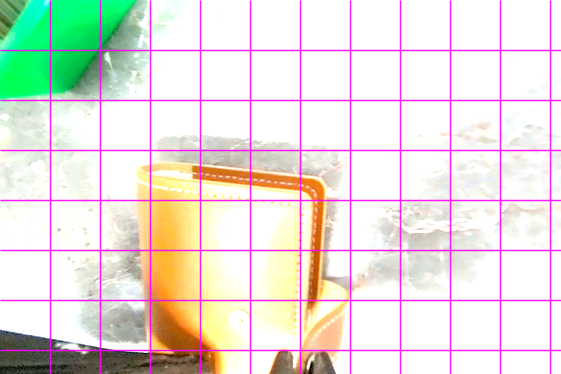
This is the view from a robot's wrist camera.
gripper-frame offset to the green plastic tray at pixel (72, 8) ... left by 0.075 m; up by 0.092 m; forward by 0.057 m
